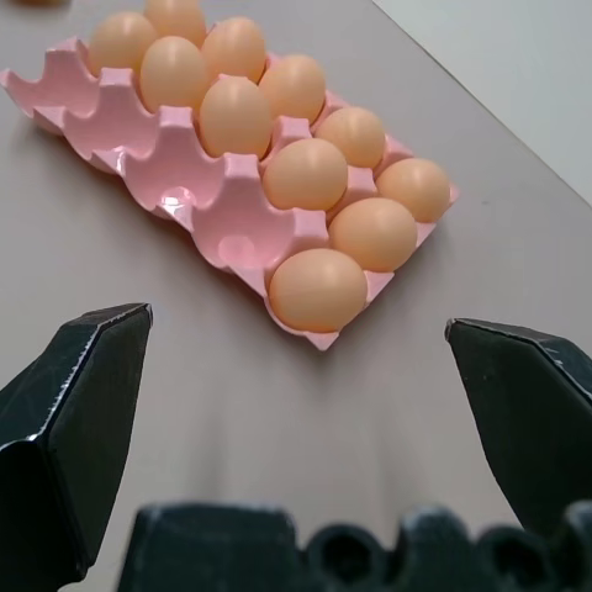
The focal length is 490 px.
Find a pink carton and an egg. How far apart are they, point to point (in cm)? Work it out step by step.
Pink carton: pixel (215, 196), depth ≈ 23.6 cm
Egg: pixel (426, 204), depth ≈ 25.8 cm
Offset in the image plane ≈ 10.9 cm
Depth offset = 25.8 - 23.6 = 2.2 cm
Distance = √(offset in the image plane² + depth offset²) = √(10.9² + 2.2²) = 11.1 cm
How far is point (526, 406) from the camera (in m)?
0.076
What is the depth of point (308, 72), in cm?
27.6
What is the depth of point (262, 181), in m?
0.249
